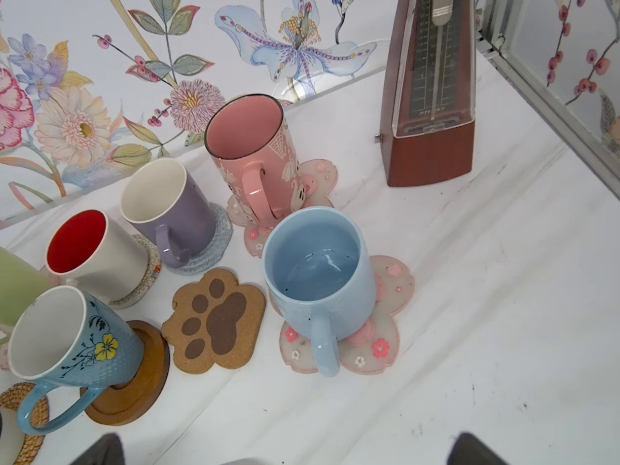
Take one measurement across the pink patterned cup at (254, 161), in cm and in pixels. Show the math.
Actual span ~ 7.8 cm
Edge pixels: (224, 179), (291, 141)
Span in the image = sqrt((291 - 224)**2 + (179 - 141)**2) = 77 px
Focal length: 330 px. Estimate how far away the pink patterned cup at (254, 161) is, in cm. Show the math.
Depth = focal length * actual span / span in the image = 330 * 7.8 / 77 = 33.4 cm
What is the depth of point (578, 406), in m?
0.259
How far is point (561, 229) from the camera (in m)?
0.323
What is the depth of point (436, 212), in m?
0.368
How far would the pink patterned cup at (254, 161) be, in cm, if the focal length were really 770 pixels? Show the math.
Depth = focal length * actual span / span in the image = 770 * 7.8 / 77 = 78.0 cm
